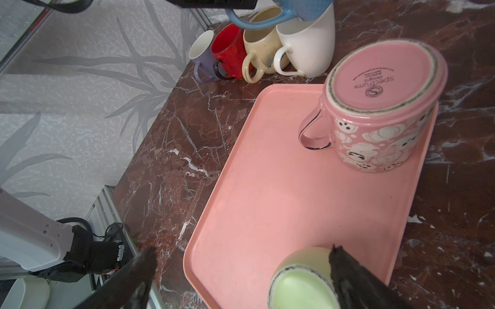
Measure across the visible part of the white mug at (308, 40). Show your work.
Physical size: about 8.9 cm
Edge pixels: (279, 38), (334, 42)
Size in the image = sqrt((334 - 279)^2 + (42 - 38)^2) = 55 px
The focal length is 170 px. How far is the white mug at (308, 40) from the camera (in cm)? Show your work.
Depth = focal length * physical size / size in the image = 170 * 8.9 / 55 = 27.5 cm
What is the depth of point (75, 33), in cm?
50.2
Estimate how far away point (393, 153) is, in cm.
17.2
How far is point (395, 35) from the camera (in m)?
0.278
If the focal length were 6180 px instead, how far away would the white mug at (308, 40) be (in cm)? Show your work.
Depth = focal length * physical size / size in the image = 6180 * 8.9 / 55 = 1000.0 cm
